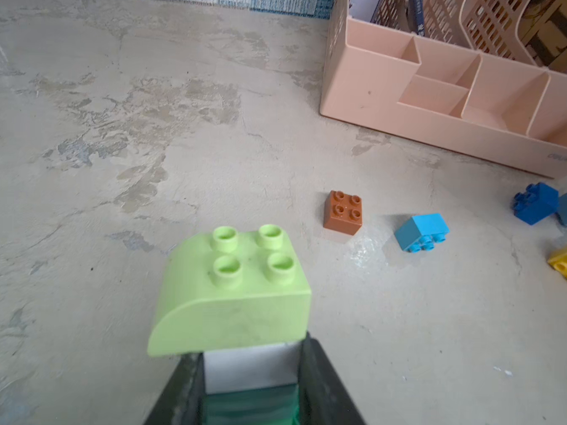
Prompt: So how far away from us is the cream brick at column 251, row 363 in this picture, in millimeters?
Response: 86 mm.

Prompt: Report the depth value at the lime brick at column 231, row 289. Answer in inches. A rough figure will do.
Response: 3 in.

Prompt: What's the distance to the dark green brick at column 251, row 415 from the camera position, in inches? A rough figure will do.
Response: 4 in.

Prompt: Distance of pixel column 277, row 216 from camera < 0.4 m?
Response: Yes.

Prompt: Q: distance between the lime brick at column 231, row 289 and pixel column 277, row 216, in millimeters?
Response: 196 mm.

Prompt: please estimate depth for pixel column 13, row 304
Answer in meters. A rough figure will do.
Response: 0.19 m.

